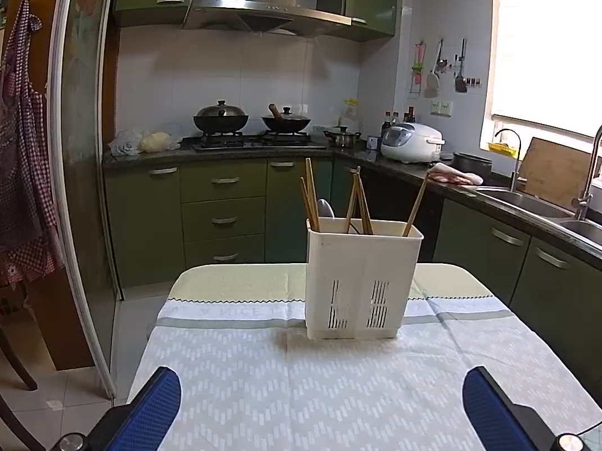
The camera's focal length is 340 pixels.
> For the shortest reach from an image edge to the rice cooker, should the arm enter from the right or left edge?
Right.
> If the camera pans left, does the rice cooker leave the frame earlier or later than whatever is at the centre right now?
Earlier.
